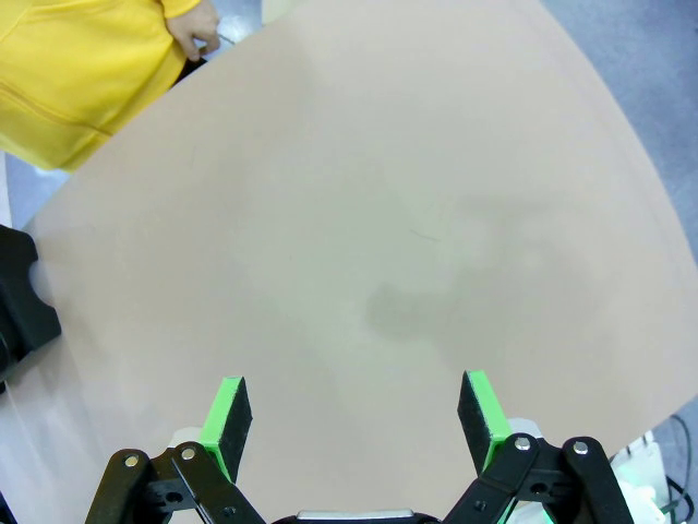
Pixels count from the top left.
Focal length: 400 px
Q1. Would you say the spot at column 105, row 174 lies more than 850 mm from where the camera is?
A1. no

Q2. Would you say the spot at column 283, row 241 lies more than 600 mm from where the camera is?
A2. no

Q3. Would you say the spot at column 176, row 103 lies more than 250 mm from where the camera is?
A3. yes

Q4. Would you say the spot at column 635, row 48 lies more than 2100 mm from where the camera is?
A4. no

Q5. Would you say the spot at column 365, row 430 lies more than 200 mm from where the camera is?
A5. yes

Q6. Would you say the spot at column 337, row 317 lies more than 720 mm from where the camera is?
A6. no

